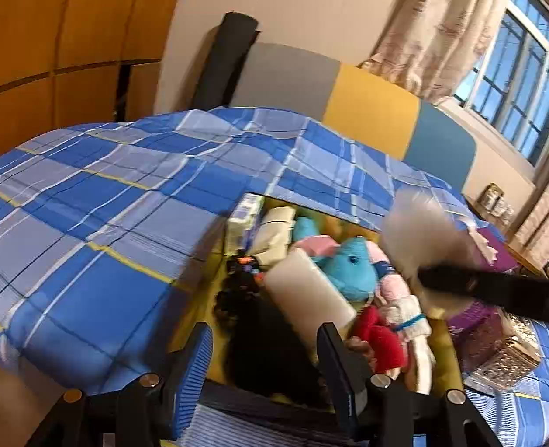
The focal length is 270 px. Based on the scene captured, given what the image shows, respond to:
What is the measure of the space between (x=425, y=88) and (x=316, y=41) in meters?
0.56

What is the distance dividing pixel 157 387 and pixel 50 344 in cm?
19.6

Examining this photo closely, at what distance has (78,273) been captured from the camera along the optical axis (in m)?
0.23

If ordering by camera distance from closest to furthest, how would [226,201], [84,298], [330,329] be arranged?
[330,329]
[84,298]
[226,201]

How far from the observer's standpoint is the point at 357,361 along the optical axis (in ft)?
0.28

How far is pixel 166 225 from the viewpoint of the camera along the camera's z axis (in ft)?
1.14

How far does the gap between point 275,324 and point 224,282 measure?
2.65 inches

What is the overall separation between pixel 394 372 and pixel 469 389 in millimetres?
167

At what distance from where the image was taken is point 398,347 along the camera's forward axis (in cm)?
22.6

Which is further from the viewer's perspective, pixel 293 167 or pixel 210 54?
pixel 210 54

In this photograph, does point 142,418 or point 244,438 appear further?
point 244,438

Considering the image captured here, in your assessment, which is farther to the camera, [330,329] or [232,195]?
[232,195]

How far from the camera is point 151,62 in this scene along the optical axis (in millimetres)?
1083

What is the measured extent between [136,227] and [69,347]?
7.41 inches

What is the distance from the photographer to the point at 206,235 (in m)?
0.35

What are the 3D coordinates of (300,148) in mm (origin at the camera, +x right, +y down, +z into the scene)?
(72, -207, 715)

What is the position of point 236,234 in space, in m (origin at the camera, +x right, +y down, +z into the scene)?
(-0.044, 0.012, 0.305)

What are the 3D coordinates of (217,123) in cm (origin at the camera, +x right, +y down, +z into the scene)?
(-16.4, -29.8, 74.9)

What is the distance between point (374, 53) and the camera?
42.12 inches

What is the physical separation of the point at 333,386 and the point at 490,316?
305 millimetres

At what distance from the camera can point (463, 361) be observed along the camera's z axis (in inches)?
9.82

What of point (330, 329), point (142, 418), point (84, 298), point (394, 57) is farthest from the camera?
point (394, 57)

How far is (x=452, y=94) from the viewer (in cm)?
99.0
